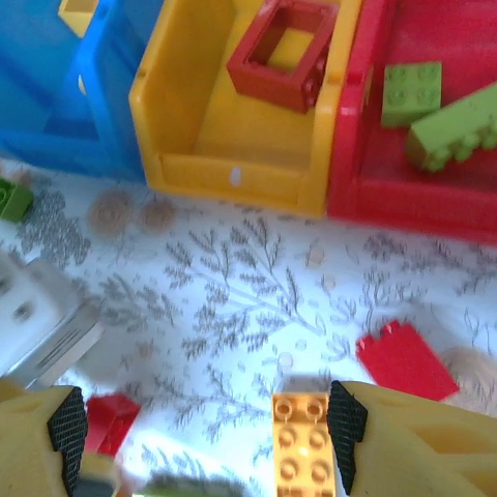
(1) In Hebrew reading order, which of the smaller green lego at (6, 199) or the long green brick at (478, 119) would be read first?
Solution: the long green brick
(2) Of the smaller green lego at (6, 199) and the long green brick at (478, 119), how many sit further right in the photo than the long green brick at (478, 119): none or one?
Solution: none
